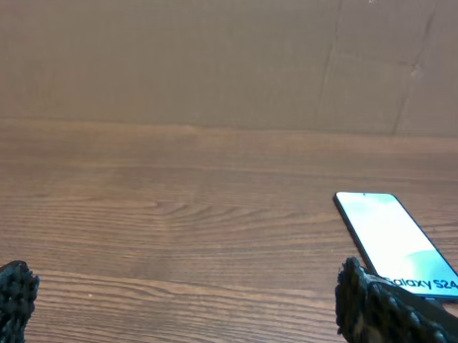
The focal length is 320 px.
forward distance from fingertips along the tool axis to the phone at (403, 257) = 17.5 cm.
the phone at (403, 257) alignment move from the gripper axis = Right: 21.4 cm, down: 15.0 cm.
